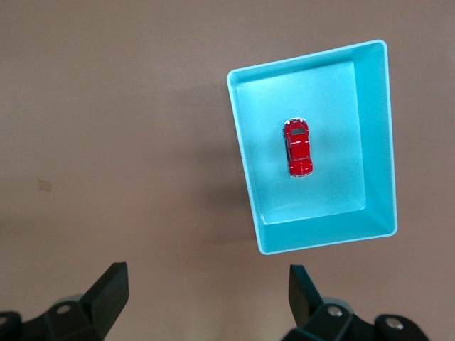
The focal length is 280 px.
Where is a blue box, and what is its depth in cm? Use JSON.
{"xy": [335, 88], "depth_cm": 51.1}
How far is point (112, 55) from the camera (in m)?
0.516
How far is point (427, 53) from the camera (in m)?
0.490
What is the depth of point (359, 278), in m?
0.599
